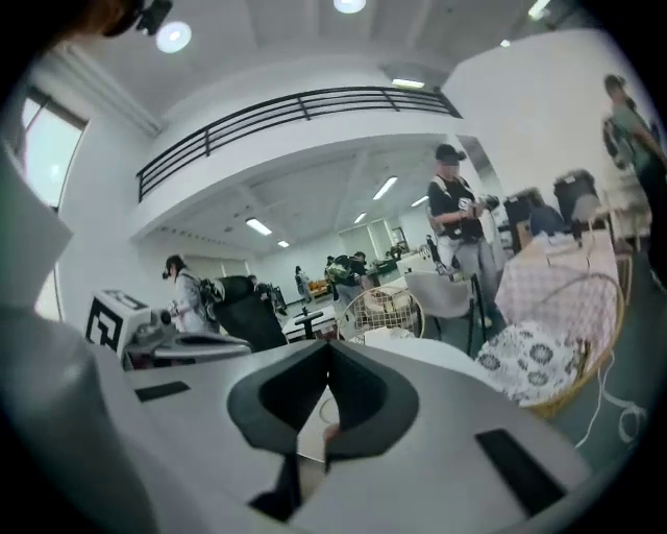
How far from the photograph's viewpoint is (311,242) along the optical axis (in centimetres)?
530.8

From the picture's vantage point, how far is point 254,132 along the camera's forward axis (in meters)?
1.72

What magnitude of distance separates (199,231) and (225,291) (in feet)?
10.88

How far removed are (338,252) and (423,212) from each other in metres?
3.88

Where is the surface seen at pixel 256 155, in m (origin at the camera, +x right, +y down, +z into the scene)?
(-0.876, -1.265, 1.538)

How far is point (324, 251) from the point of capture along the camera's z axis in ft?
17.55

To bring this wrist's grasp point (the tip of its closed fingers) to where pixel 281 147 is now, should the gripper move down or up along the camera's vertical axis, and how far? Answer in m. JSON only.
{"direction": "up", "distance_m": 1.419}

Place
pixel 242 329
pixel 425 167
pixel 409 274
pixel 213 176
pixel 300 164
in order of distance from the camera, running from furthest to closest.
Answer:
pixel 425 167
pixel 300 164
pixel 213 176
pixel 409 274
pixel 242 329

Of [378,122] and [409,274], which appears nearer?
[409,274]

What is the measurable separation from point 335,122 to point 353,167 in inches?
43.60

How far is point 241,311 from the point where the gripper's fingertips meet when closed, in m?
0.98

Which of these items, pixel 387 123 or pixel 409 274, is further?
pixel 387 123

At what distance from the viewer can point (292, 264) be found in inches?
207.08

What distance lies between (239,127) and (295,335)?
292.6cm

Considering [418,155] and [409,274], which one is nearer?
[409,274]

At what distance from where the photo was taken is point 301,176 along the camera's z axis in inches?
100.62

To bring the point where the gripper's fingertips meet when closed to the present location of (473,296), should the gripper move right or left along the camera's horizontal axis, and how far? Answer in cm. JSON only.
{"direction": "right", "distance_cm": 90.3}

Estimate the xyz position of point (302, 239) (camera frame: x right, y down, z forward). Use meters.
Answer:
(-0.979, -0.825, 5.266)

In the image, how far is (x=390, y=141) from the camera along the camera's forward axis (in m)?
1.84

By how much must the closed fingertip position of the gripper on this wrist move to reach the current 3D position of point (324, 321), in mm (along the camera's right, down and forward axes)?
(-67, 570, 1520)

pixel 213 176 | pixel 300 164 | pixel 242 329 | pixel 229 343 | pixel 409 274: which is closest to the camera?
pixel 229 343

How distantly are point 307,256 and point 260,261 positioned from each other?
166.9cm

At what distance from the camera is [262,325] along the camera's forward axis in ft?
3.23

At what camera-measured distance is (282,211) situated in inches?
141.86

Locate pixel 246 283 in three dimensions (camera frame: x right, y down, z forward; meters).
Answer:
(-0.600, 0.138, 1.030)

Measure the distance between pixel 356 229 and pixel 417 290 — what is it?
4.69 metres

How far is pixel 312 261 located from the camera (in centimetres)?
530.7
